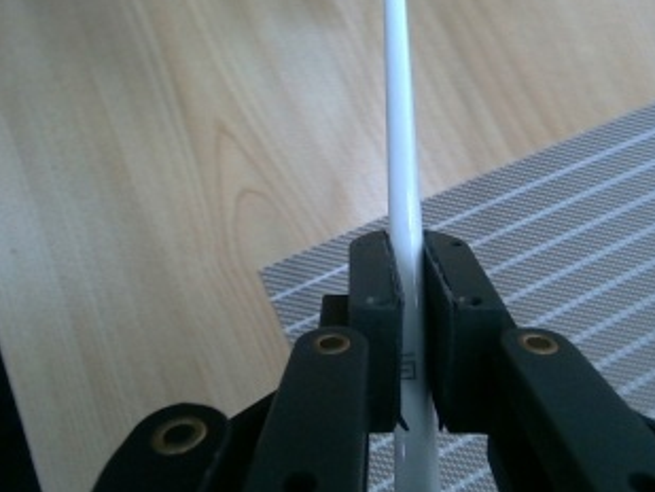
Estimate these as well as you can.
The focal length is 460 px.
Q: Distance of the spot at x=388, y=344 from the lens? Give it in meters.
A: 0.077 meters, roughly.
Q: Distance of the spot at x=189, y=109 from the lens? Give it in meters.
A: 0.193 meters, roughly.
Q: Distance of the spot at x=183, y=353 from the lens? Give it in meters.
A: 0.171 meters, roughly.
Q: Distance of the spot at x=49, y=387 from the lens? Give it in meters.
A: 0.166 meters, roughly.
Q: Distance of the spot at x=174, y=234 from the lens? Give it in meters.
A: 0.181 meters, roughly.
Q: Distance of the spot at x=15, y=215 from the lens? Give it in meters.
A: 0.180 meters, roughly.
